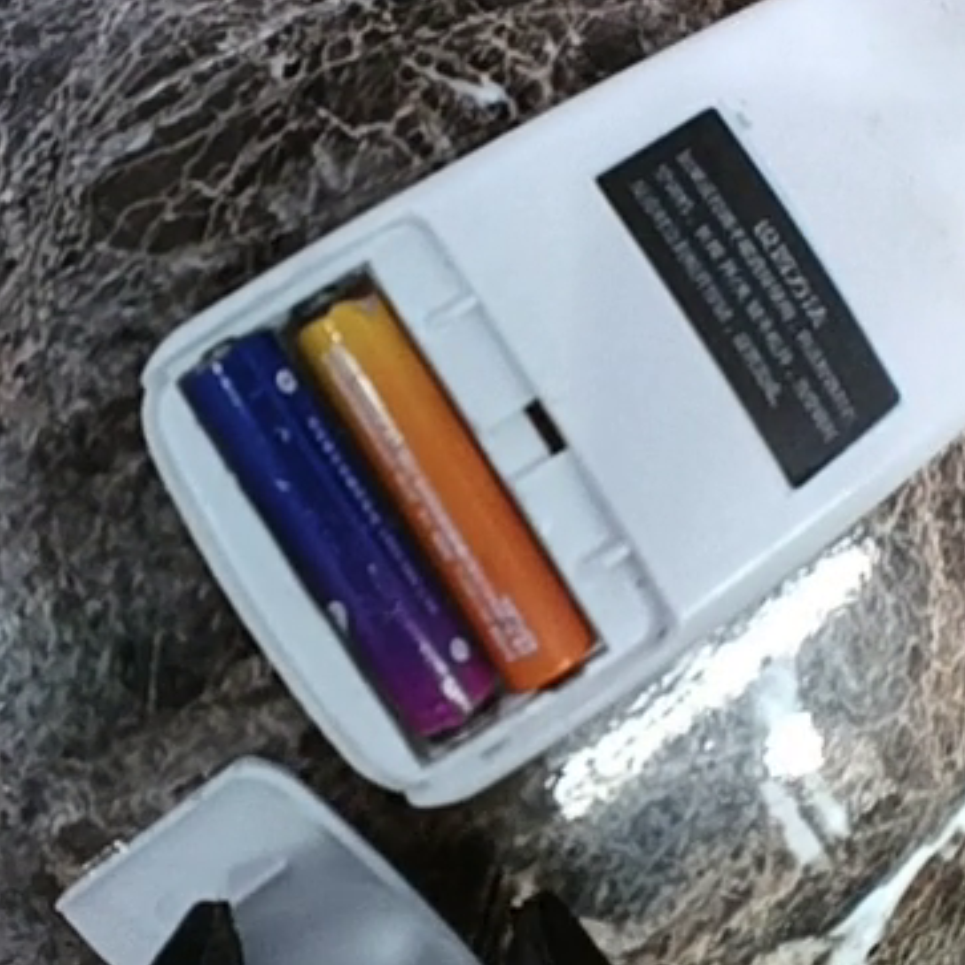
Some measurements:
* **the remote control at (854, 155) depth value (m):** 0.085
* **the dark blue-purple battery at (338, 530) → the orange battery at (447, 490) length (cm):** 1.1
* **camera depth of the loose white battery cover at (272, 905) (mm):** 96
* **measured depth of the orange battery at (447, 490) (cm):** 8.6
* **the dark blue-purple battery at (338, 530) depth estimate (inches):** 3.4
